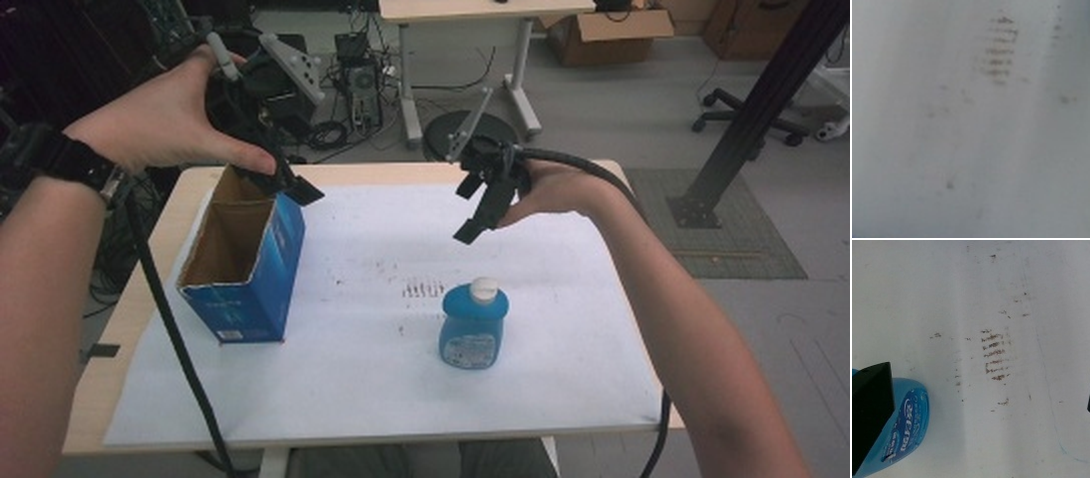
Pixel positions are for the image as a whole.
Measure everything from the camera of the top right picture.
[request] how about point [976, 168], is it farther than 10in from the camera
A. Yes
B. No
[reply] A.
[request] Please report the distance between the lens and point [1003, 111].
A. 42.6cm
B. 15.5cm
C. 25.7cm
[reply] A.
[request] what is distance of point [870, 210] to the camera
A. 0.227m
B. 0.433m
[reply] B.
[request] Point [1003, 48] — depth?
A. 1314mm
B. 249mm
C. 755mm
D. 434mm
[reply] D.
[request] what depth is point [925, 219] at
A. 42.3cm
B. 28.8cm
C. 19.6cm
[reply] A.
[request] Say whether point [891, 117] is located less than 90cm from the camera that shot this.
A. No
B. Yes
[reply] B.
